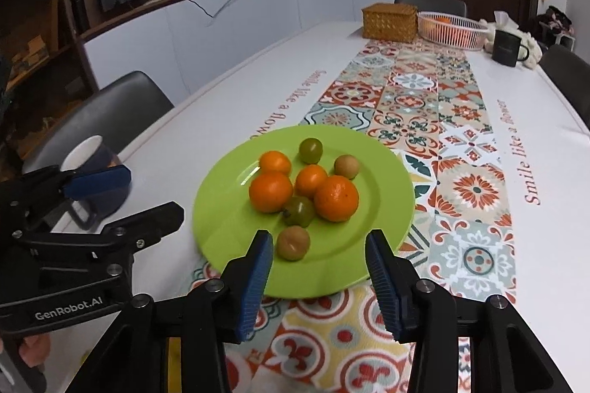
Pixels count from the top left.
Find the true width of the big orange located at (270, 191).
(A) 1.6 inches (B) 1.0 inches (C) 2.6 inches
Answer: A
Which one is more in the foreground, the brown kiwi located at (293, 243) or the green plate located at (223, 214)?
(A) the brown kiwi (B) the green plate
Answer: A
Not the pixel distance, the real one: how far is the big orange located at (270, 191) from the green plate located at (223, 214)?
(A) 4.0 inches (B) 7.0 inches (C) 2.3 inches (D) 1.3 inches
Answer: C
